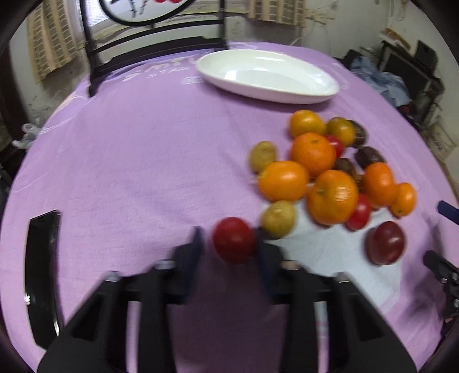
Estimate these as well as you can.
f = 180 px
Input: How wide does the red cherry tomato located at (233,238) measure? Roughly is fine.
Output: 3cm
Input: Please tell me the depth of the red cherry tomato located at (233,238) as seen from the camera. Roughly is fine.
Output: 10cm
Input: Please tell me the depth of the white plate located at (266,75) as seen from the camera. Roughly is fine.
Output: 28cm
